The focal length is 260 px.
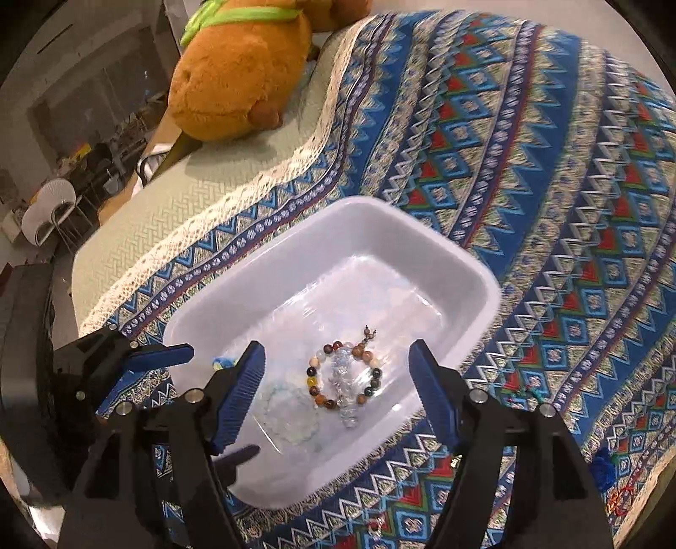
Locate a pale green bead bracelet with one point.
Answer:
[287,412]

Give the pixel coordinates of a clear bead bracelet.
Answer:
(344,380)

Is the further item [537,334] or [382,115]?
[382,115]

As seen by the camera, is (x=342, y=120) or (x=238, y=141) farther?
(x=238, y=141)

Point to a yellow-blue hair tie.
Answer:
(222, 362)

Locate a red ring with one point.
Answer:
(623, 500)

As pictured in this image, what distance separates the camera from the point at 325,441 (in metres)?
0.20

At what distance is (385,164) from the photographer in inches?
11.42

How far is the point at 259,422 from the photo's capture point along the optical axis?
21.9 centimetres

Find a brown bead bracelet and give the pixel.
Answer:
[314, 382]

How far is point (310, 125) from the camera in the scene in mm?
381

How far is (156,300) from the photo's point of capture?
274 mm

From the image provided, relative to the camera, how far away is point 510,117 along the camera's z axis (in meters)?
0.17

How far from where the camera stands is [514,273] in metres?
0.21

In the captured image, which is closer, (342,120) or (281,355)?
(281,355)

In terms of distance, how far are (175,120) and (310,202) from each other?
260 mm

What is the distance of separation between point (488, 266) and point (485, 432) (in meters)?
0.22

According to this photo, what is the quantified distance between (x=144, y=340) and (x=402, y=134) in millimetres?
408

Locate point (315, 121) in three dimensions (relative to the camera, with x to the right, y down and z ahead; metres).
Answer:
(-0.035, -0.265, 0.373)

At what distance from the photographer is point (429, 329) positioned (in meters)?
0.26

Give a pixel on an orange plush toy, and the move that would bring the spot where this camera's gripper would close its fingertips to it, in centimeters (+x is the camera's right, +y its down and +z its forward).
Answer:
[245, 71], offset (-12.3, -31.7, 11.7)

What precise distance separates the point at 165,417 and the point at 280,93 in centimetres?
41.4

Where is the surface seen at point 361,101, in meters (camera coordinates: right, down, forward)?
(0.034, -0.242, 0.289)
